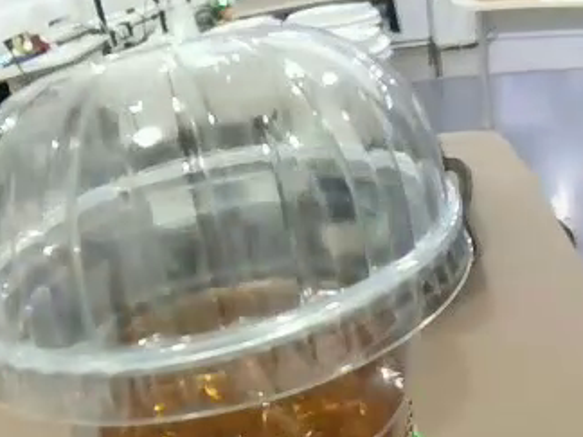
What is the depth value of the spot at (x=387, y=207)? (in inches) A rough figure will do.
3 inches
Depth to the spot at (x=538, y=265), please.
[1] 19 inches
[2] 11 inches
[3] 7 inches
[1]
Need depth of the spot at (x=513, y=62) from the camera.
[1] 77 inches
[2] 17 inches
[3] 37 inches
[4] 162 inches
[4]
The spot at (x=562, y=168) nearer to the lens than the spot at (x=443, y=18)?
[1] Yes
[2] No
[1]
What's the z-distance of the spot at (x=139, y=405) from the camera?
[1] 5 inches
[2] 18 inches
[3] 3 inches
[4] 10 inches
[3]
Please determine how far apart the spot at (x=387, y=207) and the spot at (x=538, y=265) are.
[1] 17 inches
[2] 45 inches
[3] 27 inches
[1]
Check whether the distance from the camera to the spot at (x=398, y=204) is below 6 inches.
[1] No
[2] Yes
[2]
